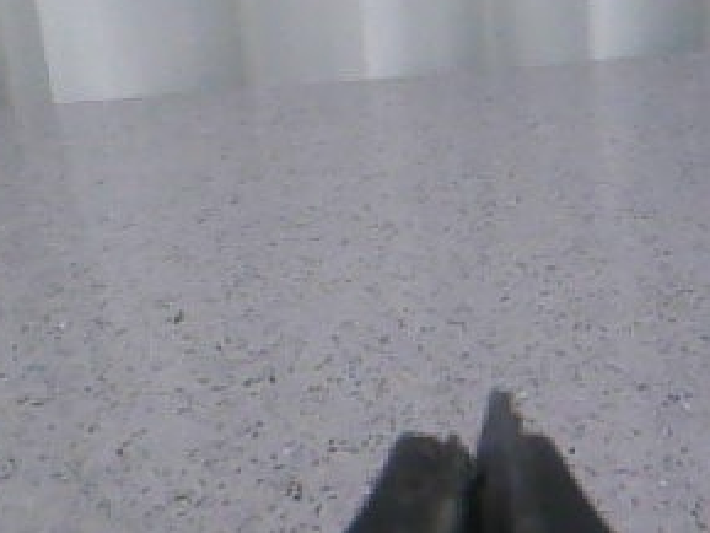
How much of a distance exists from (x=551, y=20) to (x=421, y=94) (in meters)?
0.104

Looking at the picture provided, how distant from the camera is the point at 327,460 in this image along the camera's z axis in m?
0.314

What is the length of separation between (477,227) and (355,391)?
0.133m

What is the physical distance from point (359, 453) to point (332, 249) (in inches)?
5.91

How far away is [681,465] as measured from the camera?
0.291m

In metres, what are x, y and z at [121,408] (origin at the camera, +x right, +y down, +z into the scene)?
(-0.066, 0.041, 0.355)

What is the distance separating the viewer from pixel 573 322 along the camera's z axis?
0.372 meters

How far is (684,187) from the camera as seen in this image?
1.570 ft

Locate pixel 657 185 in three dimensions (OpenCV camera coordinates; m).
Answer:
(0.124, -0.033, 0.485)

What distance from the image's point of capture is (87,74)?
0.720 meters

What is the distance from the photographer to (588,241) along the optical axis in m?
0.436

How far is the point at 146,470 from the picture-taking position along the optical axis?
12.67 inches

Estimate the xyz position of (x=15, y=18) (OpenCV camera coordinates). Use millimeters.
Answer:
(-197, -145, 731)

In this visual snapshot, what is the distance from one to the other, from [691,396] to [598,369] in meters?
0.031

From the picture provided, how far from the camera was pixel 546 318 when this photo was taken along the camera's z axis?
1.240ft

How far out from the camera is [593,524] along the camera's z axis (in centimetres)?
9.8
